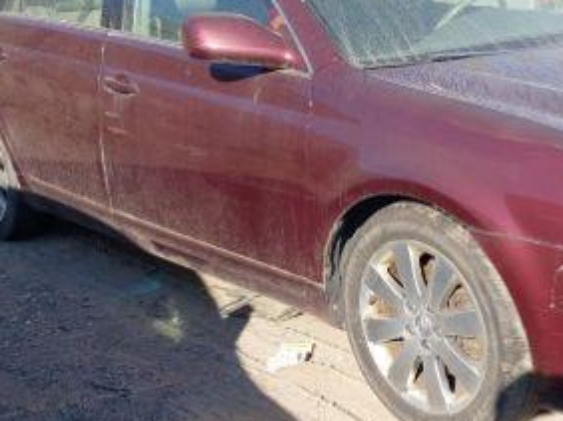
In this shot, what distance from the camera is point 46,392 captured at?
413 centimetres

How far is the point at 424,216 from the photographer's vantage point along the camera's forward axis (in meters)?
3.39

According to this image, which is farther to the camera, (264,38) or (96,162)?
(96,162)

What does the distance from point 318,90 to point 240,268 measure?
83cm

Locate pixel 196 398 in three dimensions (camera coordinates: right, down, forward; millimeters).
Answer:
(-300, 670, 4001)

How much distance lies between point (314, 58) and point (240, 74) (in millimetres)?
353

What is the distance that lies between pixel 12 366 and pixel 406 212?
5.91ft

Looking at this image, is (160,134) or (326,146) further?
(160,134)

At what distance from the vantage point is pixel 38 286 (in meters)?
5.26

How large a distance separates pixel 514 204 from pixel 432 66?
79 cm

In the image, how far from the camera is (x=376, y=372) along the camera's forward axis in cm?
371

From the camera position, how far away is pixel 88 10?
196 inches

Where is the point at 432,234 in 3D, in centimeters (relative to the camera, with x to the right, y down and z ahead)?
(46, 7, 334)

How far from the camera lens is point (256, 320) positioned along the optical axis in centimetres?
466

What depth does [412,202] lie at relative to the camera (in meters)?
3.46

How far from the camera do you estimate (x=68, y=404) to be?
4.02 m

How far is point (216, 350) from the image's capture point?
4395 mm

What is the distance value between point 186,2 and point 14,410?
1.70m

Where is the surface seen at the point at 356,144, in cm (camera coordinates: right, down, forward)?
(24, -21, 355)

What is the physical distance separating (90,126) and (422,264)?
194cm

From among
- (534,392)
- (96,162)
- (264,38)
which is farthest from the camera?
(96,162)

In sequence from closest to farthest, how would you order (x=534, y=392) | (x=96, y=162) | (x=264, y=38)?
1. (x=534, y=392)
2. (x=264, y=38)
3. (x=96, y=162)

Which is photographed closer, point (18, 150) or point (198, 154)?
point (198, 154)
